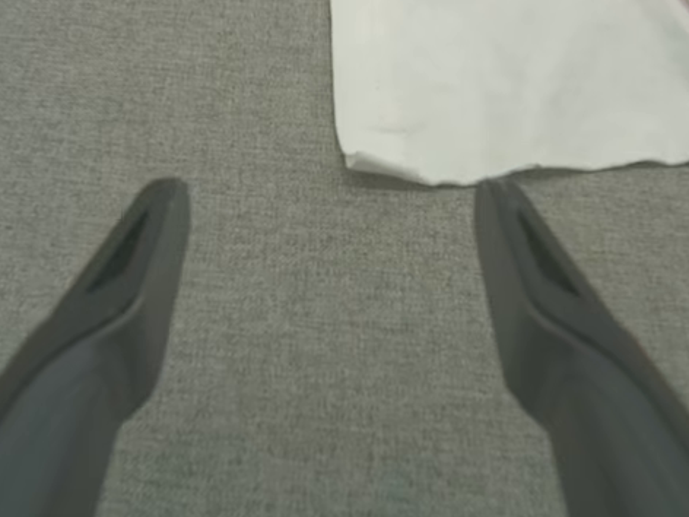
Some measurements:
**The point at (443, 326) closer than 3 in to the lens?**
no

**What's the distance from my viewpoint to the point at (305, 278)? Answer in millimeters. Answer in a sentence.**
The distance from the camera to the point at (305, 278) is 172 mm.

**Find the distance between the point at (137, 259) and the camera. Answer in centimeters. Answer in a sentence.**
From the lens, the point at (137, 259) is about 8.8 cm away.

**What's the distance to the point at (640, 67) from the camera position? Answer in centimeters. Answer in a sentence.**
The depth of the point at (640, 67) is 20.4 cm.

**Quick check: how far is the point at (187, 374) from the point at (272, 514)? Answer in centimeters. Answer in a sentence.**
The segment joining the point at (187, 374) and the point at (272, 514) has a length of 3.4 cm.

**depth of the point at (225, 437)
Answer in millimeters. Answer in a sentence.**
Looking through the camera, the point at (225, 437) is about 156 mm away.

